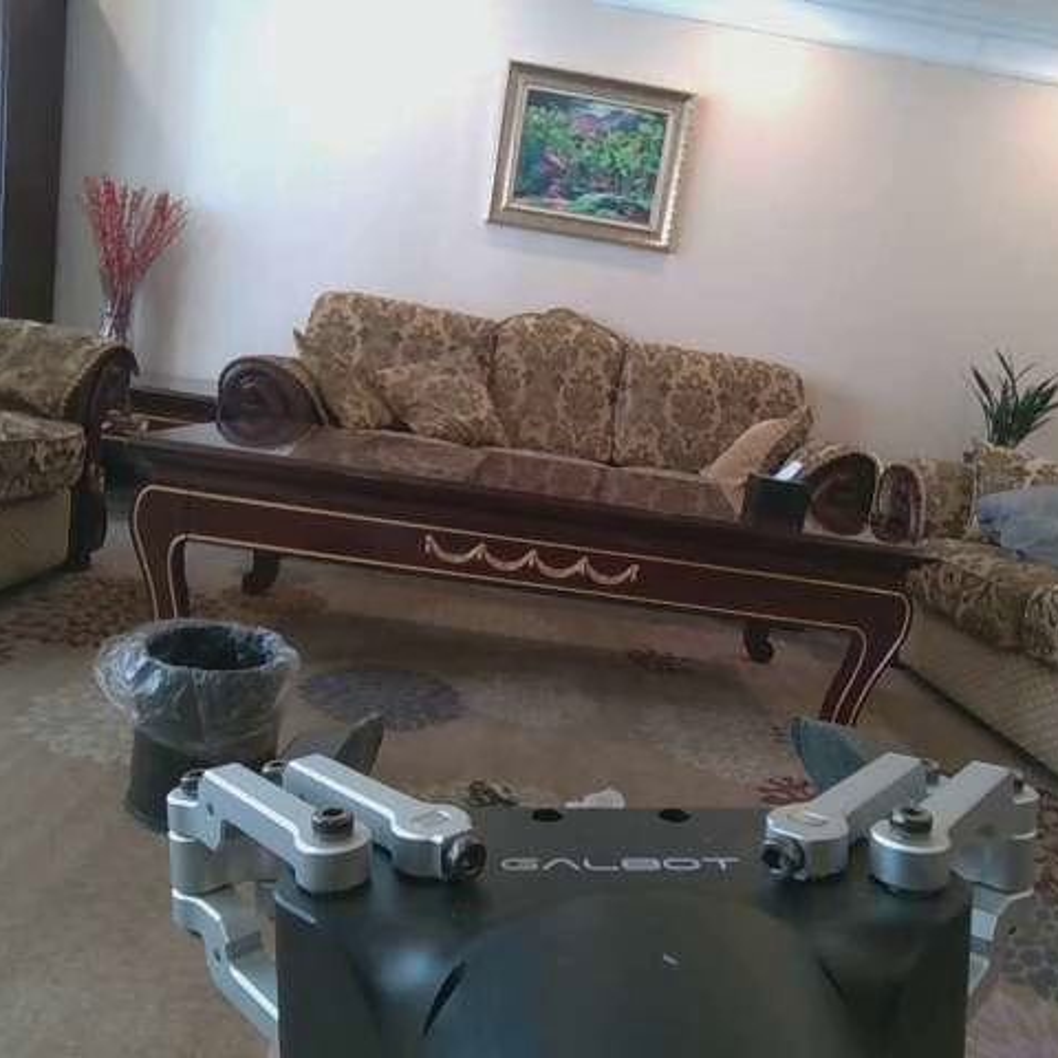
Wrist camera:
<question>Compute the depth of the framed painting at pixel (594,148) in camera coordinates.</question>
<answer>364.3 centimeters</answer>
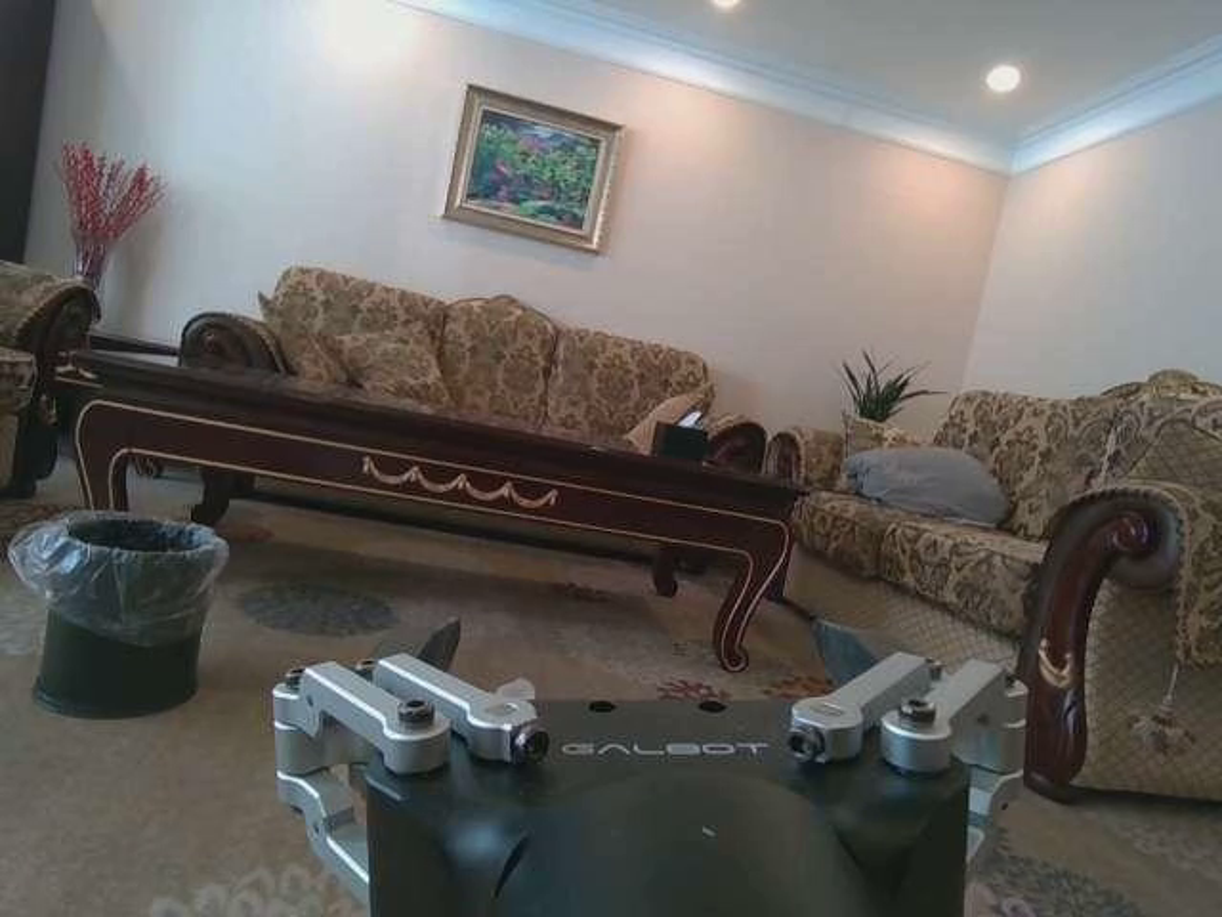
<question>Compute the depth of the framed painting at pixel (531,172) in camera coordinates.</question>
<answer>371.3 centimeters</answer>
